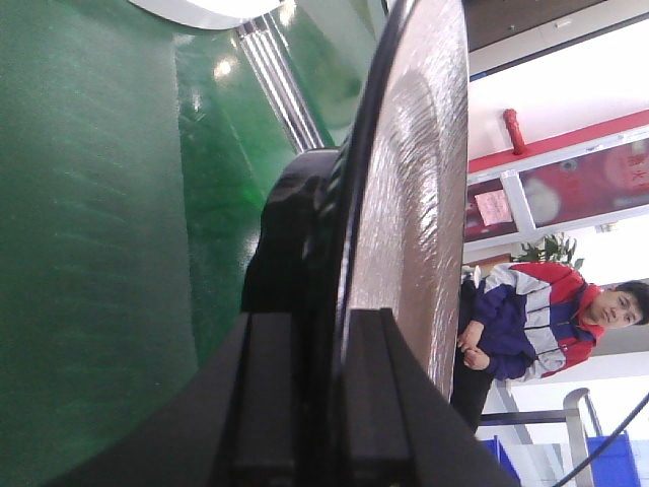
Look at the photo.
the spot at pixel <58, 33> z distance from camera (cm): 32.5
camera-to-spot at pixel <142, 164> distance (cm): 36.9
point-to-point distance the spot at pixel <552, 283>–the spot at pixel <308, 121> (cm): 168.9
